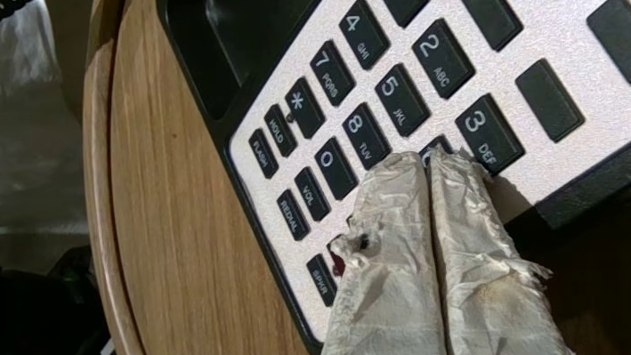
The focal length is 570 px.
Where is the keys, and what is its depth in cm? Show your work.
Location: (400, 95)
Edges: (386, 73), (417, 128)
Apparent size = √((417 - 386)² + (128 - 73)²) = 63 px
Physical size ≈ 1.6 cm
Depth = focal length × physical size / apparent size = 570 × 1.6 / 63 = 14.5 cm
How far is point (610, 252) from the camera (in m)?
0.147
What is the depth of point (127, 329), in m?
0.313
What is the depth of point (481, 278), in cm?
8.9
